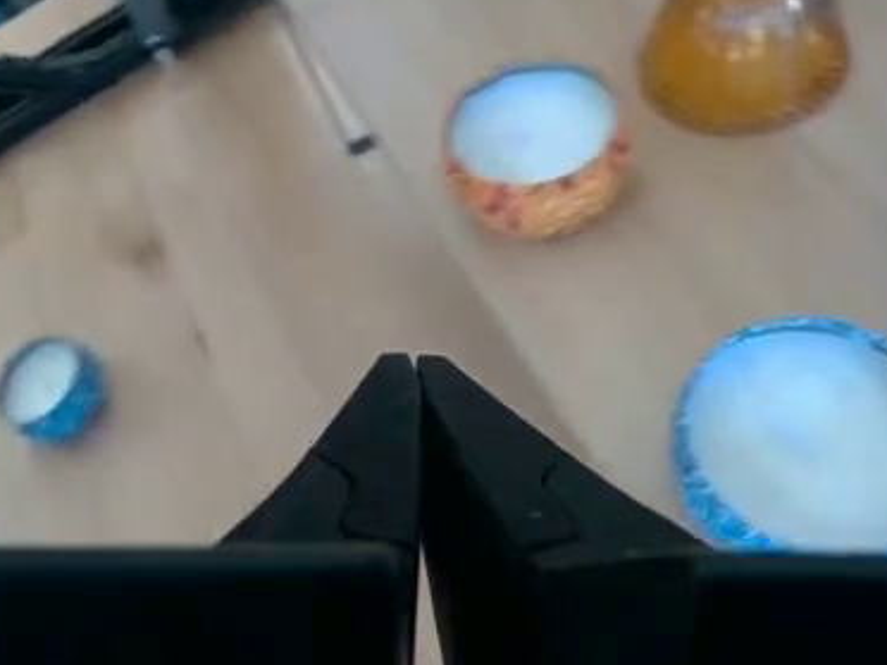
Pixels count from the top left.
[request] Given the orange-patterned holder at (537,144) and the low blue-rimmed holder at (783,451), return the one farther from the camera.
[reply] The orange-patterned holder.
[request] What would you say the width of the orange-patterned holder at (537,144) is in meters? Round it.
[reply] Around 0.06m.
